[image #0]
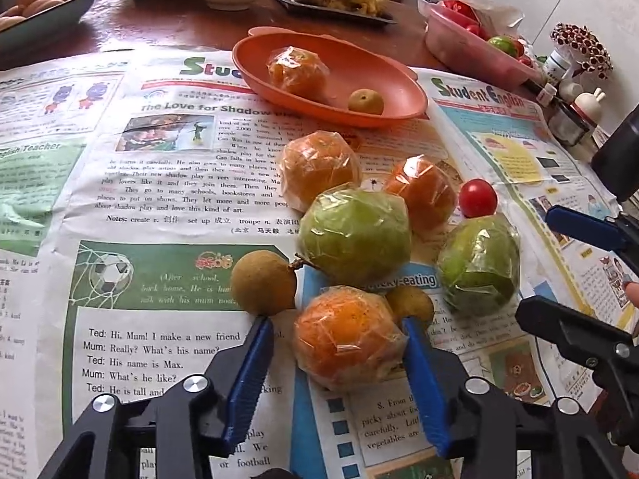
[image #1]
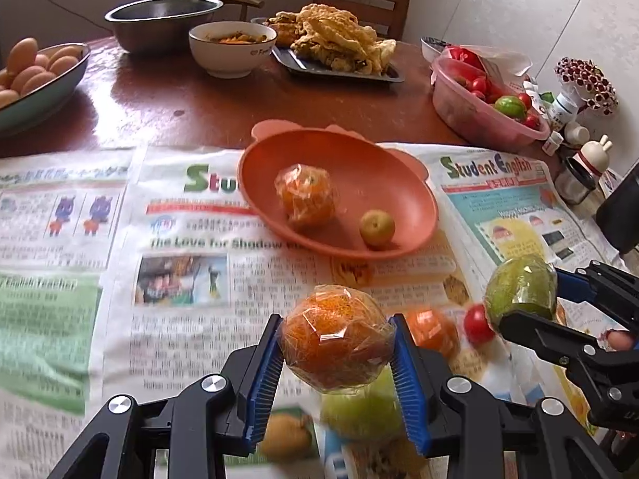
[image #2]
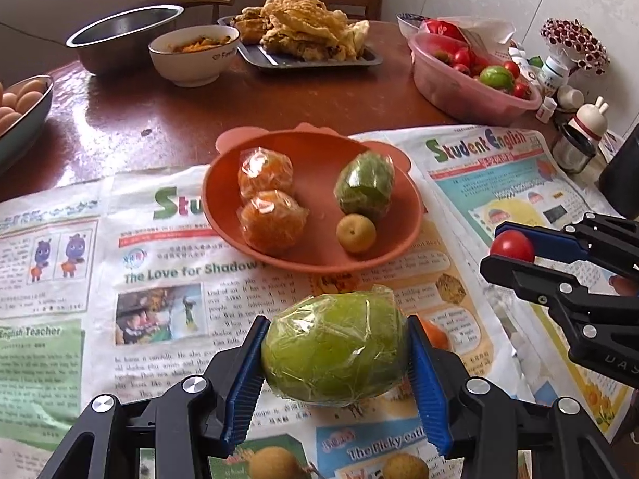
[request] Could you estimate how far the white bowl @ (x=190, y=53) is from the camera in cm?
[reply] 27.2
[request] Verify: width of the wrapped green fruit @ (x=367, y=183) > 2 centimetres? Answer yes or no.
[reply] Yes
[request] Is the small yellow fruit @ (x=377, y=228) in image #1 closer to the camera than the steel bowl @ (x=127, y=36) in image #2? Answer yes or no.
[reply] Yes
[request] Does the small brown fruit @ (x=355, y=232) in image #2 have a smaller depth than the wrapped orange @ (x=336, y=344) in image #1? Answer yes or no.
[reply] No
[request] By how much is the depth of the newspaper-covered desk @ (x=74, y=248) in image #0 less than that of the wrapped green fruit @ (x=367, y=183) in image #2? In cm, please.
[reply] 9.3
